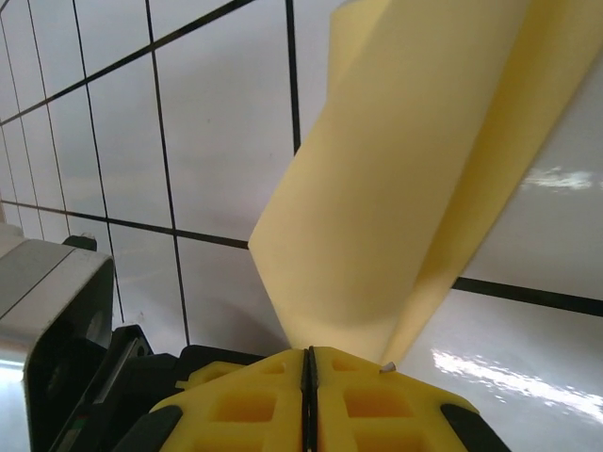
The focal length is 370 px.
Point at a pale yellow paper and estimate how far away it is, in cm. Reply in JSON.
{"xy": [367, 250], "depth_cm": 11.7}
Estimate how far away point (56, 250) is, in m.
0.101
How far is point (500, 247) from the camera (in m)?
0.098
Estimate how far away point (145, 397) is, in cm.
13.2
